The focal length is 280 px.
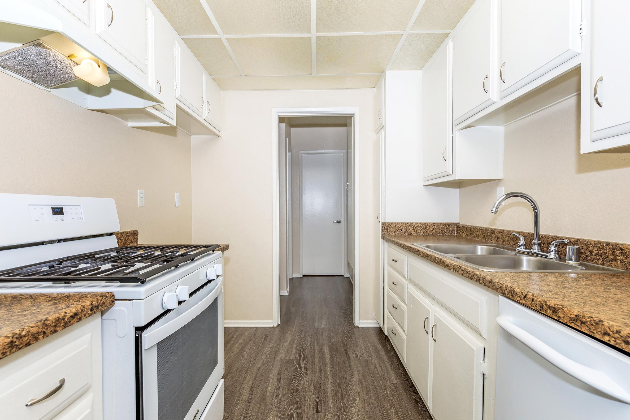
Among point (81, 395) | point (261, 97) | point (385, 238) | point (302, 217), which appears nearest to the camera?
point (81, 395)

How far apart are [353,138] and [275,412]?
2.21 m

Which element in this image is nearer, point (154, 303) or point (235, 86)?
point (154, 303)

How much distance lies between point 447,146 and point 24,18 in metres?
1.99

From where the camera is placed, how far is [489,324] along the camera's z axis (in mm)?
968

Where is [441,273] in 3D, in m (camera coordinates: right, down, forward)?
(0.58, 0.29, 1.31)

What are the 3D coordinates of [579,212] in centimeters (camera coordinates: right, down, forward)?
(119, 1, 127)

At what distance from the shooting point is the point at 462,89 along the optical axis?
1.65 m

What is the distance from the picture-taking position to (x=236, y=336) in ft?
8.26

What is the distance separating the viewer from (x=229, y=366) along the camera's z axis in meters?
2.03

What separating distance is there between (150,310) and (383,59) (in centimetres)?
219

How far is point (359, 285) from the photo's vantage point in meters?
2.69

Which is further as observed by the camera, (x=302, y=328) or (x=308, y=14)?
(x=302, y=328)

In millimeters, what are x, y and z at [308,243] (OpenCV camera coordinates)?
(-112, 549, 4677)

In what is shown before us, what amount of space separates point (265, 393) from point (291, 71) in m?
2.34

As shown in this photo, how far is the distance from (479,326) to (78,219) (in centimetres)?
171

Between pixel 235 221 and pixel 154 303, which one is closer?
pixel 154 303

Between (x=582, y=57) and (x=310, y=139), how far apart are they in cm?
374

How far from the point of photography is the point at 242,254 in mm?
2726

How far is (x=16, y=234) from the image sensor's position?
102cm

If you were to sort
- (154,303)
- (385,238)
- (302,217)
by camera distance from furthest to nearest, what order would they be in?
(302,217) > (385,238) > (154,303)

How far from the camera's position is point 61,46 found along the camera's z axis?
101cm

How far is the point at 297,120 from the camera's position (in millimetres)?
3948
